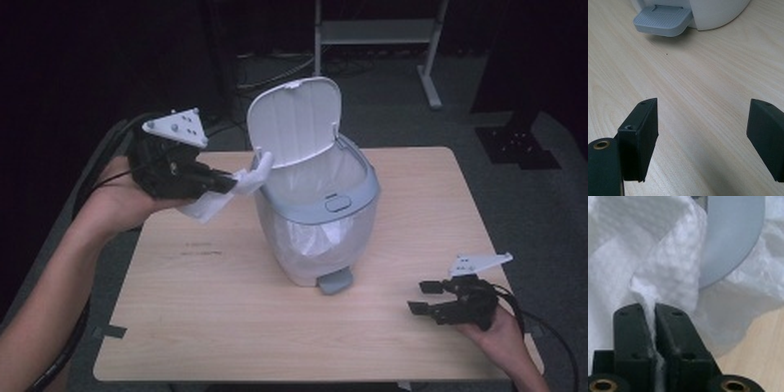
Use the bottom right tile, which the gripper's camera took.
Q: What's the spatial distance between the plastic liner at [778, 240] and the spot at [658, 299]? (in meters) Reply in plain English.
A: 0.127 m
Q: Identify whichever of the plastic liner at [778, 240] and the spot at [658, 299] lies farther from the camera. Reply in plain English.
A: The plastic liner at [778, 240], I'd say.
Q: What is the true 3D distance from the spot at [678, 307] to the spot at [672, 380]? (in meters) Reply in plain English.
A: Approximately 0.052 m.
